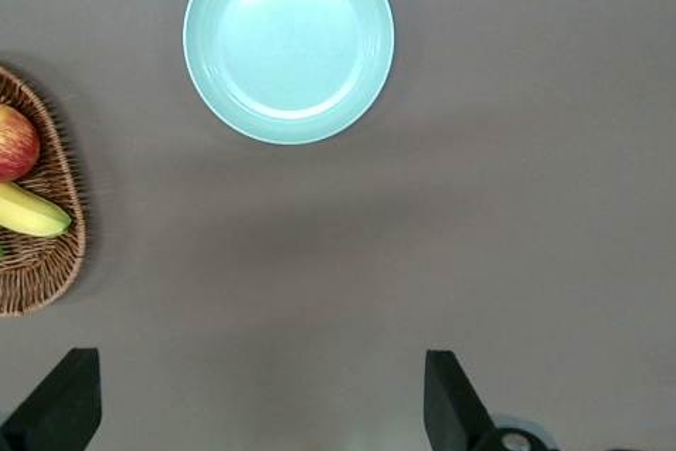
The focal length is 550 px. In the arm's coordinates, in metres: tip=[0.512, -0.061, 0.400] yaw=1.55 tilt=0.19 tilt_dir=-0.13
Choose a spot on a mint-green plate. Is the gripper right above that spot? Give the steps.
Mint-green plate: pixel (289, 37)
Where the gripper would land: (296, 108)
Offset right in the picture ≈ -0.005 m
Offset up in the picture ≈ 0.069 m
Picture right, in the arm's axes = (cos(yaw), sin(yaw)) = (cos(1.55), sin(1.55)) = (0.021, 1.000)
Picture up, in the arm's axes = (-sin(yaw), cos(yaw)) = (-1.000, 0.021)
Move = offset right × picture right + offset up × picture up = -0.005 × (0.021, 1.000) + 0.069 × (-1.000, 0.021) = (-0.069, -0.004) m
New position = tip + move = (0.512, -0.061) + (-0.069, -0.004) = (0.443, -0.065) m
Distance to move = √((-0.069)² + (-0.004)²) = 0.069 m
Lined up (within 0.02 m)? 0.069 ≥ 0.02, so no
